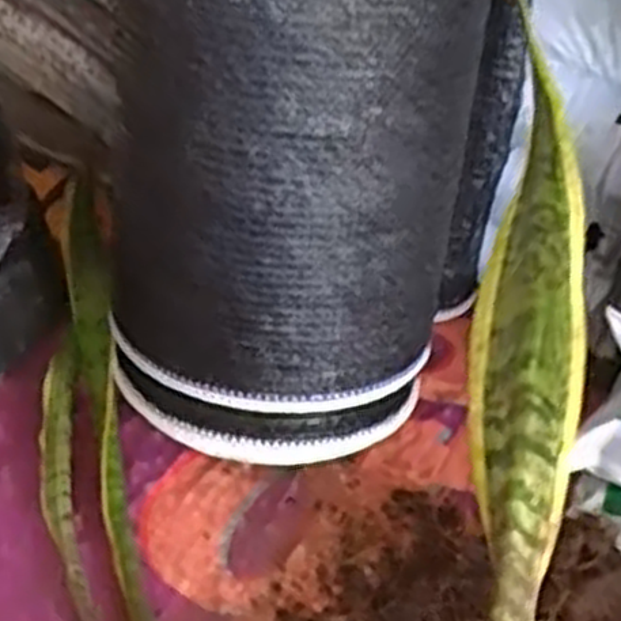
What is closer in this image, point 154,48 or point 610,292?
point 154,48

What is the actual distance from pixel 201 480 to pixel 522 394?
0.539 metres

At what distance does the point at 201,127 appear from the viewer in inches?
27.56

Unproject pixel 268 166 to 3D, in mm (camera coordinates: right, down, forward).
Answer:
(-27, -89, 691)

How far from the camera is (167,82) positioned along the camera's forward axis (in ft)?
2.296

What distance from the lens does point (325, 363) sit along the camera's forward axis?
76.6 cm

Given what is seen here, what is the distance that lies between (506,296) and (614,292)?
0.594 metres

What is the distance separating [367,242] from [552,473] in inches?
15.03

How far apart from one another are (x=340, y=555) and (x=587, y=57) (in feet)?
1.409

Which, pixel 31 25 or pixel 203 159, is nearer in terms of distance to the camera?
pixel 203 159

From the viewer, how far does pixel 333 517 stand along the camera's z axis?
0.859 m

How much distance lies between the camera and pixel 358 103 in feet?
2.243

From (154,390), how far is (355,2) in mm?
314

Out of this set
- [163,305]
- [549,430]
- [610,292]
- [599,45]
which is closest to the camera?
[549,430]

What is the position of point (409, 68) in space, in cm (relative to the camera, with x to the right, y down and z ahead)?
(6.0, -14.5, 68.6)

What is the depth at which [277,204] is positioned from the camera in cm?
70.3

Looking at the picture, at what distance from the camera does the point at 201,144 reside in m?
0.705

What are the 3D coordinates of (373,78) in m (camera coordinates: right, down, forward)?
(0.037, -0.138, 0.679)

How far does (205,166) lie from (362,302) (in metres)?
0.143

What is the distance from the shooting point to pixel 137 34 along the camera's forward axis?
2.305 feet

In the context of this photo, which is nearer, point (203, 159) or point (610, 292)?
point (203, 159)

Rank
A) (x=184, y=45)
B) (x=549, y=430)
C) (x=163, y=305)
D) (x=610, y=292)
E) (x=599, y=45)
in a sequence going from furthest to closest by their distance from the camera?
(x=610, y=292) > (x=599, y=45) > (x=163, y=305) > (x=184, y=45) > (x=549, y=430)

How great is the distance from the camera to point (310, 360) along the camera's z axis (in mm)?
760
